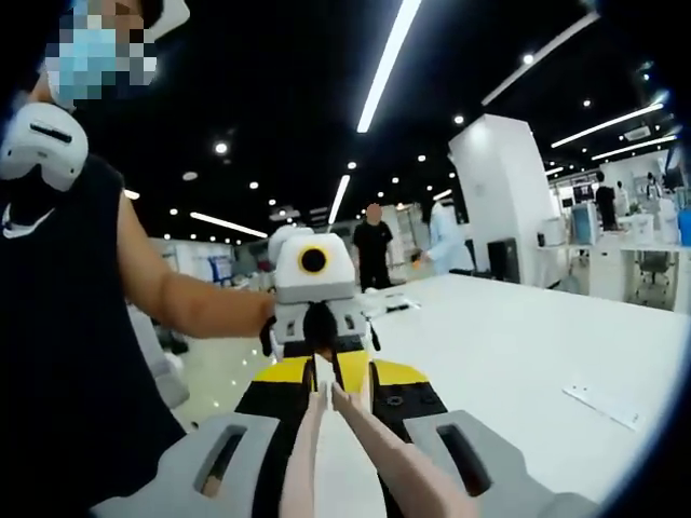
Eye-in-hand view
Looking at this photo, would you say the point at 424,342 is nearer to the camera than the table at 518,356? (yes/no) Answer: no
From where this photo was taken, how far away is the point at 460,206? Tell me briefly. Answer: The point at 460,206 is at a depth of 12.7 ft.
Is the separation between the point at 482,200 and the camera under 5 ft? (yes/no) Answer: no
The point at 488,123 is less than 5 ft from camera, true? (yes/no) Answer: no
